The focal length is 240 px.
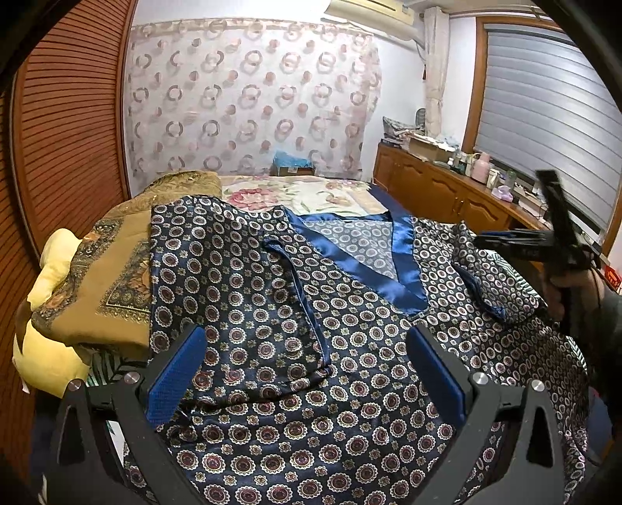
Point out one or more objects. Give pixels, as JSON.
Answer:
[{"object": "pillow", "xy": [46, 349]}]

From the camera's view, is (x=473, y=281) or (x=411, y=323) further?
(x=473, y=281)

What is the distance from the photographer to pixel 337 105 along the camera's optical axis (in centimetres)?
181.9

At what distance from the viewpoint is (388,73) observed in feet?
5.612

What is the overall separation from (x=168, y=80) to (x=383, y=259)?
212.0 cm

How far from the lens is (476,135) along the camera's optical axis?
1480 millimetres

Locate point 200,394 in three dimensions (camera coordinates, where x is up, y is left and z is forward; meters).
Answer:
(-0.095, 0.075, 0.141)

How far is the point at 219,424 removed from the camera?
0.420ft

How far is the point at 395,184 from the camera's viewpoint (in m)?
2.034

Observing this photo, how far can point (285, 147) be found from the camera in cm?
196.4

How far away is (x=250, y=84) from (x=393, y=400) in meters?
2.142

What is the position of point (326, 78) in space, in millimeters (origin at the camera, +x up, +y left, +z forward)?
(1599, -186, 1650)

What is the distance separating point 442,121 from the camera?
1.734 meters

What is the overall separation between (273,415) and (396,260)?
0.259 metres

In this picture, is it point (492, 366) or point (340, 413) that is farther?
point (492, 366)

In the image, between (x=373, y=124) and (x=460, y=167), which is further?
(x=373, y=124)

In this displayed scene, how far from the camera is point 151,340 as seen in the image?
129 millimetres

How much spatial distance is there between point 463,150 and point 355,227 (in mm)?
2013
